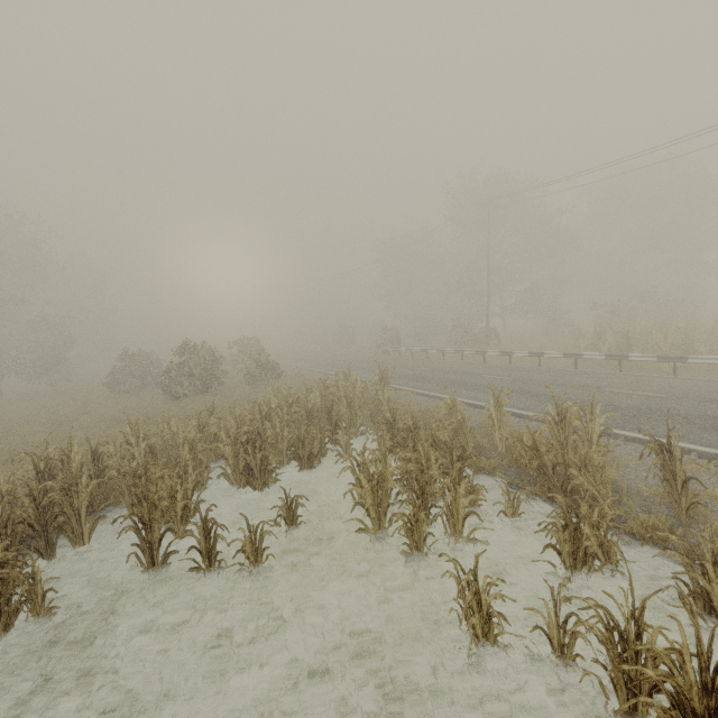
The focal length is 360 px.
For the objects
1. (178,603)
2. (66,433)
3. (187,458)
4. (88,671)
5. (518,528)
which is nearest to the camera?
(88,671)

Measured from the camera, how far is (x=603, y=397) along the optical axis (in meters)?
11.9

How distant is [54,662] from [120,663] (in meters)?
0.98

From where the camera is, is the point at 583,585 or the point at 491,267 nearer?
the point at 583,585

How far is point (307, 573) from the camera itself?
6621 millimetres

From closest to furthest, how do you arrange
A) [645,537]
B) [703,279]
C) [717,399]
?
[645,537] → [717,399] → [703,279]

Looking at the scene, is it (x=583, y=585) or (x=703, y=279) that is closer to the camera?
(x=583, y=585)

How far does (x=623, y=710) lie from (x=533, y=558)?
9.83 ft

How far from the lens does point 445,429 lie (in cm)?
934

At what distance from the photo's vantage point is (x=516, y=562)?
634 cm

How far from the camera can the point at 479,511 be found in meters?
7.34

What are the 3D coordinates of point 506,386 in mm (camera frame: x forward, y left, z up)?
(15117, -6212, -1157)

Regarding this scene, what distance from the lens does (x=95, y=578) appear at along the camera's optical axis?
265 inches

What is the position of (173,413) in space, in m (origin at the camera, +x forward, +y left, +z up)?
(17.88, 9.24, -2.71)

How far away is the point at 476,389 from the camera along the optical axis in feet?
50.3

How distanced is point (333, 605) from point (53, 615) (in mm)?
4643

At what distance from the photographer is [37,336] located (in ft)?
114

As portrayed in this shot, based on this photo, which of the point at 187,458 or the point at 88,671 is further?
the point at 187,458

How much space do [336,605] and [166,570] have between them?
3.46 meters

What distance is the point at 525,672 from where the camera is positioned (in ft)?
14.6

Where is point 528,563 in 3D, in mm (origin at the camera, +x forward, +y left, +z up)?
(6277, -2972, -3580)
